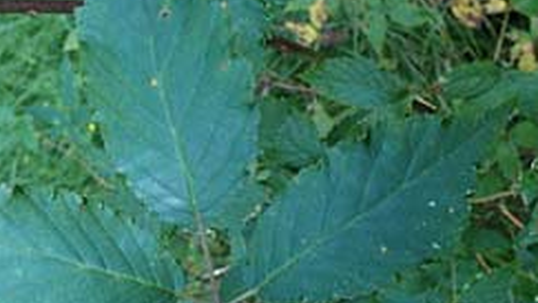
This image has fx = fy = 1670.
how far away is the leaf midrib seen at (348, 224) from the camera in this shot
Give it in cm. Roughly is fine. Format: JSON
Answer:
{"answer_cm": 49}
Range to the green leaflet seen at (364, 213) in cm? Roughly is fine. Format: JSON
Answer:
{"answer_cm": 49}
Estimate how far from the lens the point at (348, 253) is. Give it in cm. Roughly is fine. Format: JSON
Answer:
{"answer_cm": 49}
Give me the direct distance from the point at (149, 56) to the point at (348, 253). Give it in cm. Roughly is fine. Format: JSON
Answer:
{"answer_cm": 8}
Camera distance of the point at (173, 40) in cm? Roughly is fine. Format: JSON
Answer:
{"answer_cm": 48}
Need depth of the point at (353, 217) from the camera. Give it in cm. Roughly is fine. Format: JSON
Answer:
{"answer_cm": 49}
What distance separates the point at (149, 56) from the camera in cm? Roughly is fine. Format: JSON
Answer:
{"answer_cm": 48}
